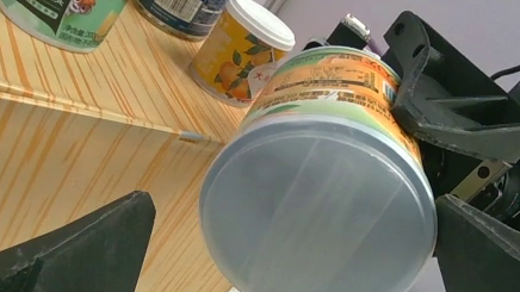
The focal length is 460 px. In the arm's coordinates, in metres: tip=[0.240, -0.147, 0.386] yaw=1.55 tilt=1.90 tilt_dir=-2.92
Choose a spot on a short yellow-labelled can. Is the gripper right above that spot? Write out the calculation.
Short yellow-labelled can: at (237, 60)
Spot straight below the gripper: (286, 202)
Error right in the picture ≈ -0.021 m
Error up in the picture ≈ 0.244 m
Picture right, in the arm's axes = (cos(yaw), sin(yaw)) = (cos(1.55), sin(1.55)) = (0.021, 1.000)
Picture up, in the arm's axes = (-sin(yaw), cos(yaw)) = (-1.000, 0.021)
Move = error right × picture right + error up × picture up = -0.021 × (0.021, 1.000) + 0.244 × (-1.000, 0.021) = (-0.244, -0.016) m
New position = tip + move = (0.240, -0.147) + (-0.244, -0.016) = (-0.004, -0.163) m
Distance to move = √((-0.244)² + (-0.016)²) = 0.245 m
Lined up (within 0.02 m)? 0.245 ≥ 0.02, so no
